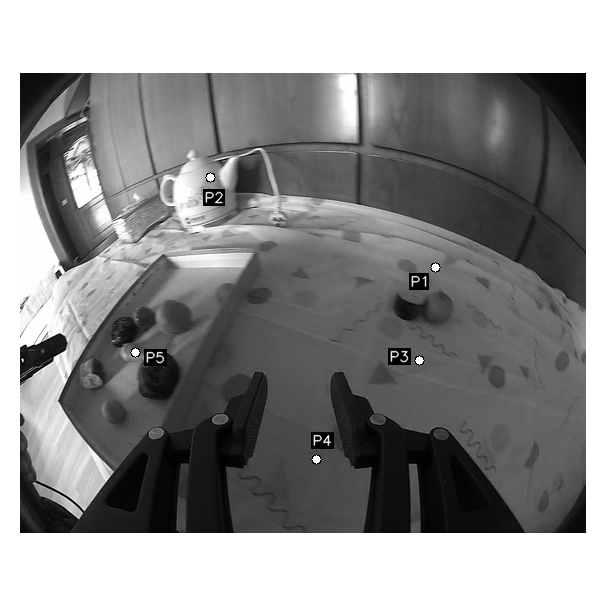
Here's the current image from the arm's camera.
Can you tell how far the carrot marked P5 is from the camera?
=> Roughly 7.5 in from the viewpoint.
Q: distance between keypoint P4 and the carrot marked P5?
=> Approximately 8.4 in.
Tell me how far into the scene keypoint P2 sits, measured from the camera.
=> It's about 14.5 in away.
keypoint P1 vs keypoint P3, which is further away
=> It's keypoint P1.
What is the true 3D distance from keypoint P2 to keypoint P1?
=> My estimate is 18.4 in.
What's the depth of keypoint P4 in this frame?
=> That's 5.5 in.
